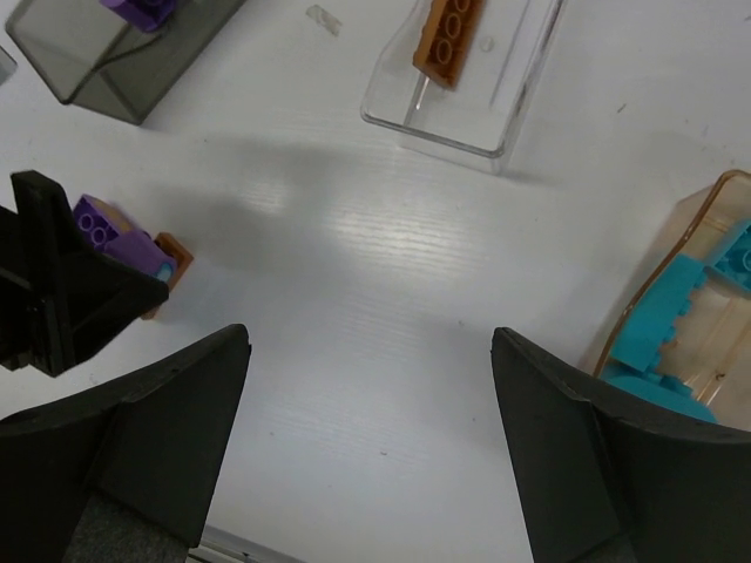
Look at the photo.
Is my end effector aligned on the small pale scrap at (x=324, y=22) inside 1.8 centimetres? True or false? false
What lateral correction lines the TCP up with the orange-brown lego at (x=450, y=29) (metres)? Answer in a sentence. For the fingers to line up with the orange-brown lego at (x=450, y=29), the hand should shift 0.043 metres right.
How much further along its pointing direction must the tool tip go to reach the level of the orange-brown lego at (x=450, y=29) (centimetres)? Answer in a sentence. The approach-axis offset between the TCP and the orange-brown lego at (x=450, y=29) is 21.5 centimetres.
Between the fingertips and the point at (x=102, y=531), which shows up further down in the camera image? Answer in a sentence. The point at (x=102, y=531) is further down in the camera image.
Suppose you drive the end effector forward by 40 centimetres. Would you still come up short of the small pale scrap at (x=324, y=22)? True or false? false
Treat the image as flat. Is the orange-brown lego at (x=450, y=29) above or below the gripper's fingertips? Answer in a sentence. The orange-brown lego at (x=450, y=29) appears above the gripper's fingertips in the image.
